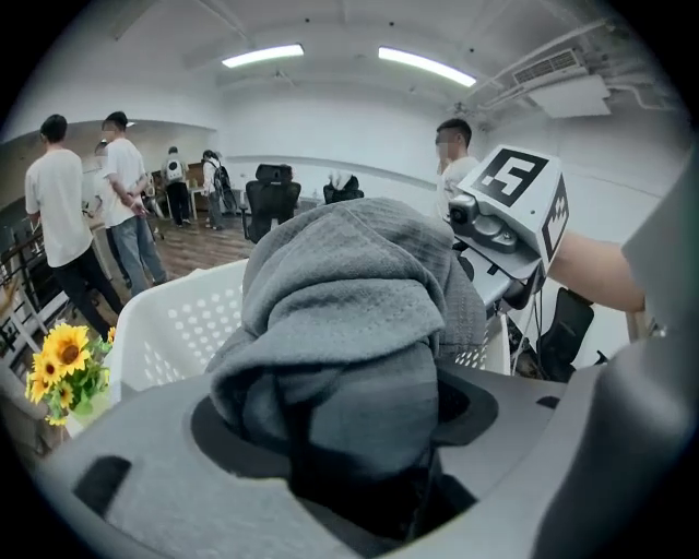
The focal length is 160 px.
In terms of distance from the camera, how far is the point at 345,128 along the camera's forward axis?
8.681 feet

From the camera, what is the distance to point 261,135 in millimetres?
2741

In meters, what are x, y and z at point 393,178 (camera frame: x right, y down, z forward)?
(0.945, -2.130, 3.146)

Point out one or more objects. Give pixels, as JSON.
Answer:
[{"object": "cloth", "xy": [351, 284]}, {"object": "basket wall", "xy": [176, 323]}]

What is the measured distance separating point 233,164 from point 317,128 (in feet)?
7.459

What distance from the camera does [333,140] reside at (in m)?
2.800

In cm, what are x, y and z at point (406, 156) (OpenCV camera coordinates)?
(118.6, -251.5, 285.6)

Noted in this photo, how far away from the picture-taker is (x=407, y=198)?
334.5cm

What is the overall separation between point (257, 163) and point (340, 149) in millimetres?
1979

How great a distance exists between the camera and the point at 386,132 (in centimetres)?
262.7

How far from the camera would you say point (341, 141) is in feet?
9.213

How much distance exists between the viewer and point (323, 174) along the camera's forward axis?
10.578 feet

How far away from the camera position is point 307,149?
2.927 m

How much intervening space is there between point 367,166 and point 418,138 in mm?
1235

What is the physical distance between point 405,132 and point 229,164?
4147 millimetres
